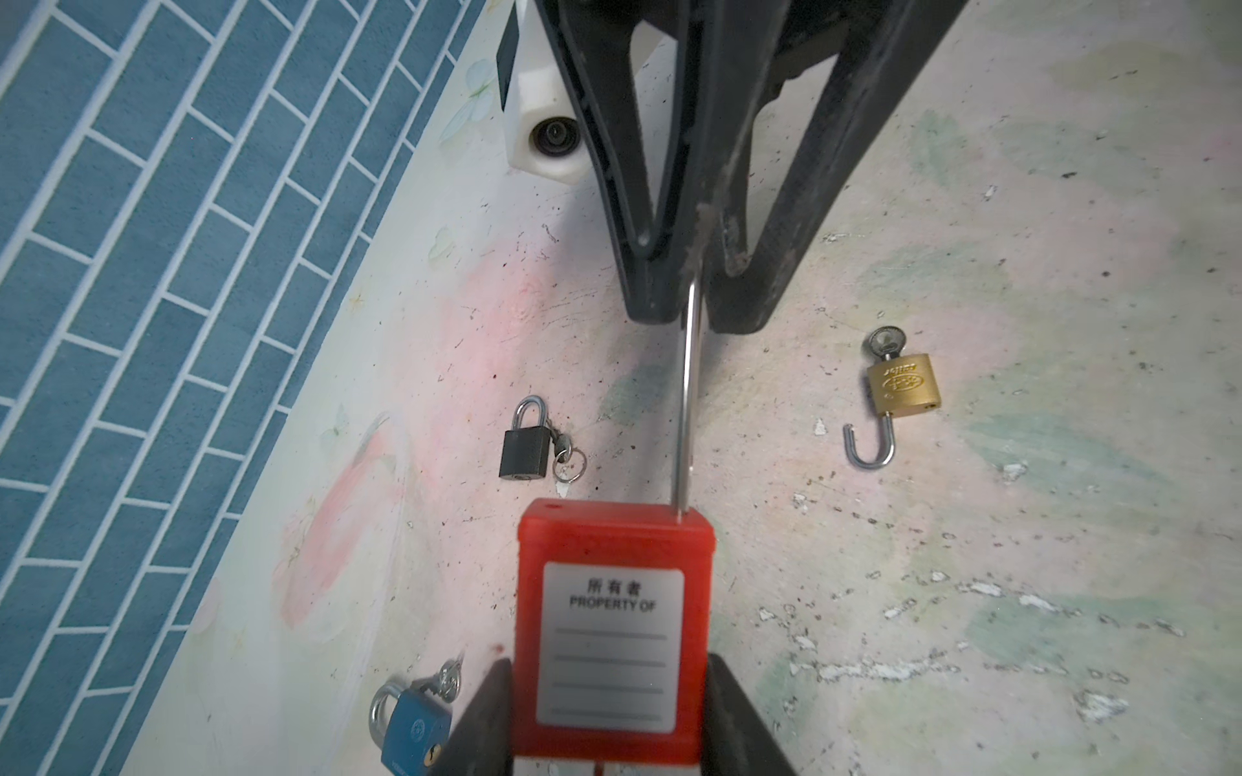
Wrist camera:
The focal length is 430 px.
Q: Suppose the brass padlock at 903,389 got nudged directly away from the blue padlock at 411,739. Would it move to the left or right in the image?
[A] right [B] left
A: [A] right
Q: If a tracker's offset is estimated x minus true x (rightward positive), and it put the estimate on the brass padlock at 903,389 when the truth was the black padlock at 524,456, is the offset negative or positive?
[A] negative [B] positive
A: [B] positive
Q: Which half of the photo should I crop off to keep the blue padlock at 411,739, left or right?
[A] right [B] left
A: [A] right
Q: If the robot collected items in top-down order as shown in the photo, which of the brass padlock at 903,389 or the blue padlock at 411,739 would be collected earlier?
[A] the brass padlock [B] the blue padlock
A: [A] the brass padlock
